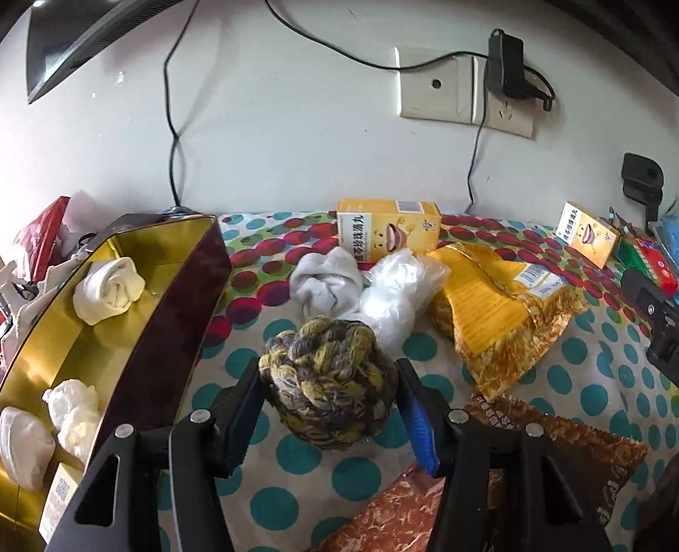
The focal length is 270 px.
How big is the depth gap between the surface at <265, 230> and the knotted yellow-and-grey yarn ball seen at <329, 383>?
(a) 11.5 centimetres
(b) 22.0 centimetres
b

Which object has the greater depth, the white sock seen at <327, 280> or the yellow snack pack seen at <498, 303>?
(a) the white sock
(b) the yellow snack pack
a

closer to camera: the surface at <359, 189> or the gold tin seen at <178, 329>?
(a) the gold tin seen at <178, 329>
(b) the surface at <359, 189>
a

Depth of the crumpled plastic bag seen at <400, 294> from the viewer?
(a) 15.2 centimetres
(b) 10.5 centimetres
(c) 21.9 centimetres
a

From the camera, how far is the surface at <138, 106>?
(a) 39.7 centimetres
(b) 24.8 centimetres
b

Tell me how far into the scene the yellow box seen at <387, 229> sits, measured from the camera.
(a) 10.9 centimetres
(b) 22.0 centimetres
b

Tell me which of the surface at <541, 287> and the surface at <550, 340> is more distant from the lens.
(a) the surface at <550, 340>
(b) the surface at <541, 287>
b

